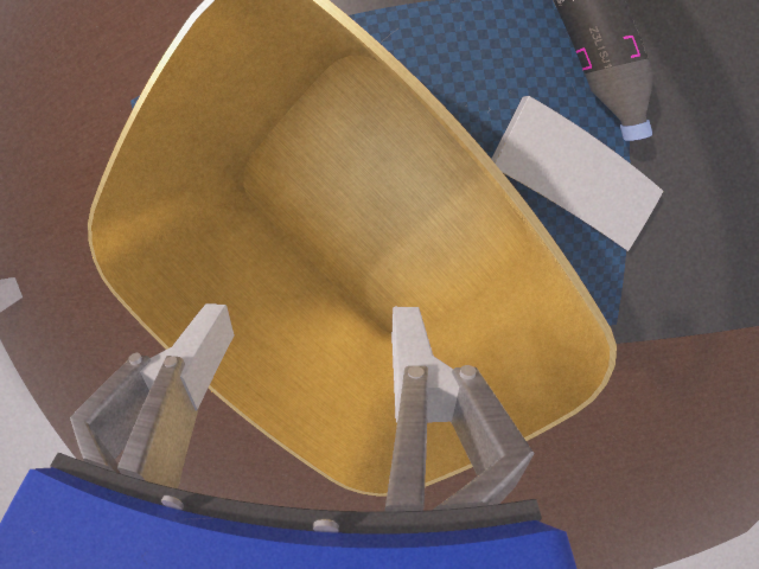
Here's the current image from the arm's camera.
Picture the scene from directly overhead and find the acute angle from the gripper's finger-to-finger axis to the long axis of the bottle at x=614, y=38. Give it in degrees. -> About 65 degrees.
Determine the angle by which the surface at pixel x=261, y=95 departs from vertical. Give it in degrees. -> About 0 degrees.
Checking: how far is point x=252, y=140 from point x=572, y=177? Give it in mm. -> About 301 millimeters.
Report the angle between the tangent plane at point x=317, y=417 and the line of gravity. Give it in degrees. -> About 0 degrees.
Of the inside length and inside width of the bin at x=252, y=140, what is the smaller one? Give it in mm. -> About 198 millimeters.
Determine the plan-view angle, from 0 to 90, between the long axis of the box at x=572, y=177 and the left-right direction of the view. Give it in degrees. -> About 23 degrees.
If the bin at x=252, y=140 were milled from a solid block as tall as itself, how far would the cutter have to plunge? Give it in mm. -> About 208 millimeters.
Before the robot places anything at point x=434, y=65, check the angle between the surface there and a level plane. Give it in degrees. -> About 0 degrees.
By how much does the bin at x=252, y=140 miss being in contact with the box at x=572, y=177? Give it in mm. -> About 5 millimeters.
